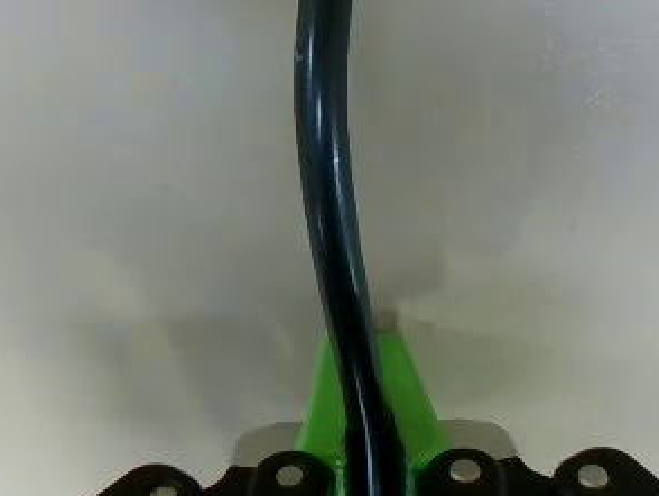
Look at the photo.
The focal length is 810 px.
The 3D distance between the spot at pixel (496, 106) and the spot at pixel (144, 16) comes to 6.4 centimetres.
The 3D distance between the spot at pixel (476, 23) and the spot at pixel (45, 398) comes to 11.9 centimetres.
The 3D distance between the spot at pixel (492, 265) and the spot at pixel (429, 196) comes to 1.9 centimetres.
